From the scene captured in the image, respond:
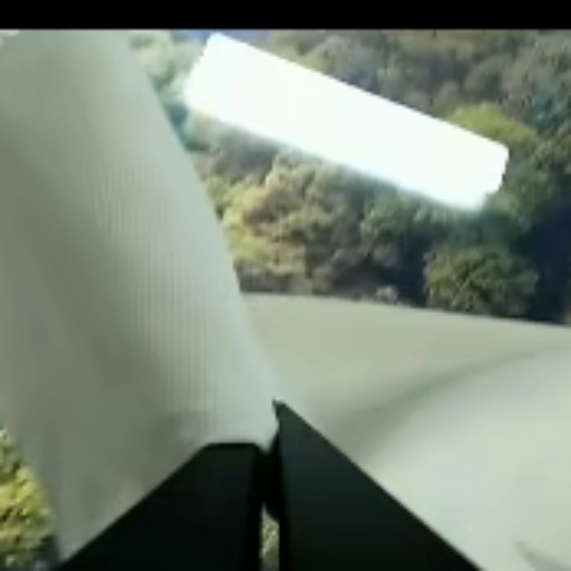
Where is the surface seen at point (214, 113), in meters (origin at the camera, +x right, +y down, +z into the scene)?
(-0.035, -0.085, 0.389)

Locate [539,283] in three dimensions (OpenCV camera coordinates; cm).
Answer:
(13.7, -0.1, 43.3)

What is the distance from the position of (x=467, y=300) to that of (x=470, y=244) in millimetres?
30

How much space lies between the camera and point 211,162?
385 mm

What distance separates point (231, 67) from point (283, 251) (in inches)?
3.74

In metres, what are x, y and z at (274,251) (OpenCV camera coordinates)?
(-0.006, -0.017, 0.388)

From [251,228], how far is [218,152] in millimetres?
40

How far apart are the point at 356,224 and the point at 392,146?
0.047 m

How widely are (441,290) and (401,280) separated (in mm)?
23

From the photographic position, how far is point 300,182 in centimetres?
39.7

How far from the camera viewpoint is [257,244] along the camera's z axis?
386 mm

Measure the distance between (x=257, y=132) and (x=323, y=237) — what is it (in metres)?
0.061

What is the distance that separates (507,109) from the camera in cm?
43.7

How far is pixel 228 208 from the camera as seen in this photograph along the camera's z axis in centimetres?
38.4

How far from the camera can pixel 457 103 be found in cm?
42.9

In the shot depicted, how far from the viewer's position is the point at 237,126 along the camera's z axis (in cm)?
39.2

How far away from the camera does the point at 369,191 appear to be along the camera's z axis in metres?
0.407

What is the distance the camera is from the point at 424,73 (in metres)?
0.425
